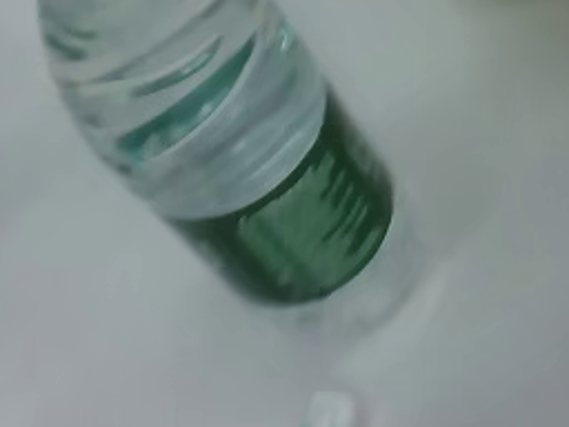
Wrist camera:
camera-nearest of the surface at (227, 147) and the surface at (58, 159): the surface at (227, 147)
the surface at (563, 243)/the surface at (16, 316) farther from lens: the surface at (16, 316)
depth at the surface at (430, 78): 44.6 centimeters
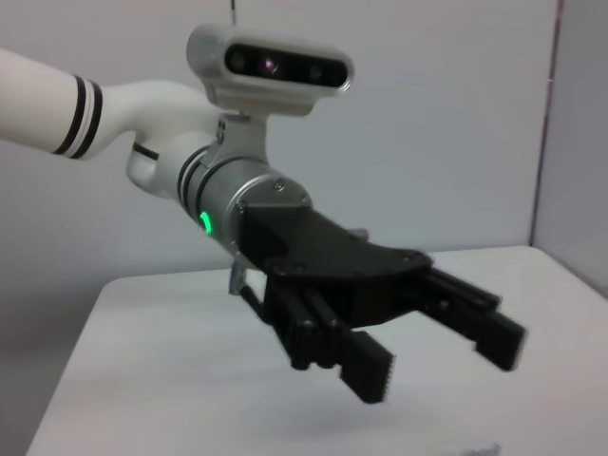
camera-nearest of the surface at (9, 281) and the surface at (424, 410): the surface at (424, 410)
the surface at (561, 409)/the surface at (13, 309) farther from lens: the surface at (13, 309)
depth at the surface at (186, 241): 76.5 centimeters
